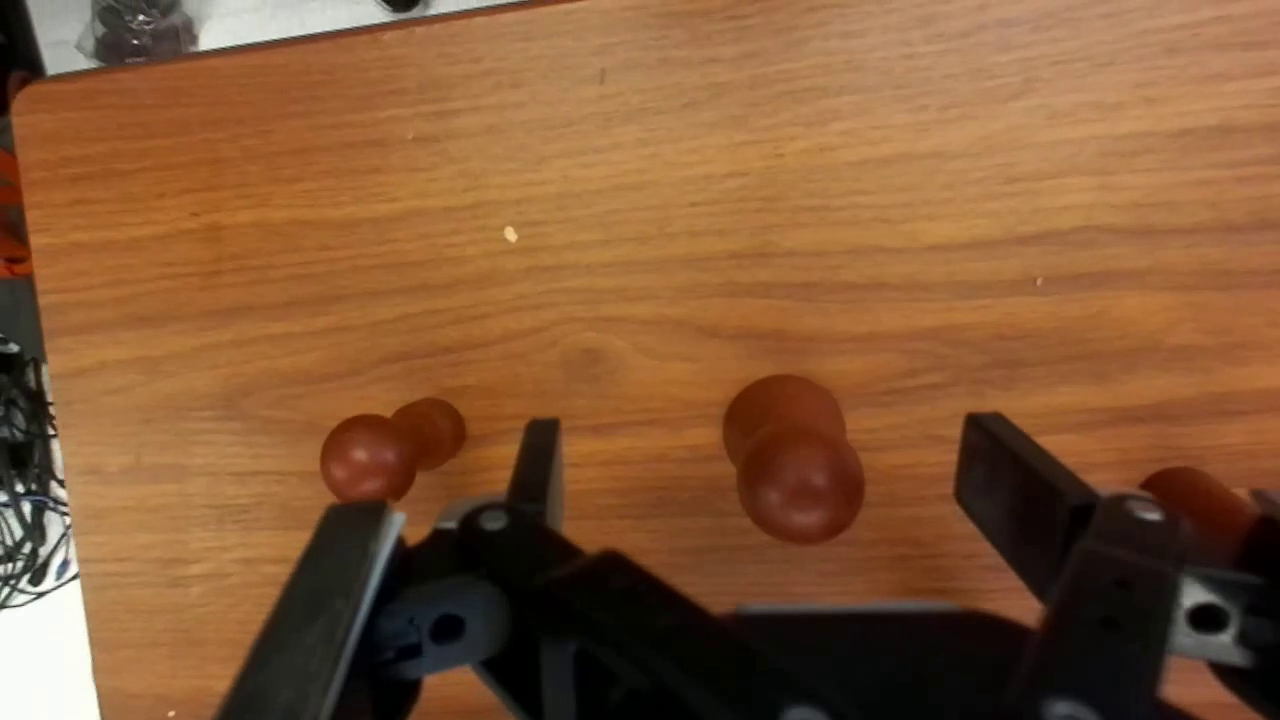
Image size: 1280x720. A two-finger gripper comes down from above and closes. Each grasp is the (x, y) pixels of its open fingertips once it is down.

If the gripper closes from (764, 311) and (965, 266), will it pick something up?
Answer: No

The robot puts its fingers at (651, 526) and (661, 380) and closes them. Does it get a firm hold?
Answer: No

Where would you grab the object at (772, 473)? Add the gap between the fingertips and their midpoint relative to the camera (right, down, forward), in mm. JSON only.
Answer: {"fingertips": [[703, 489], [891, 445]], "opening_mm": 55, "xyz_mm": [45, 31, 211]}

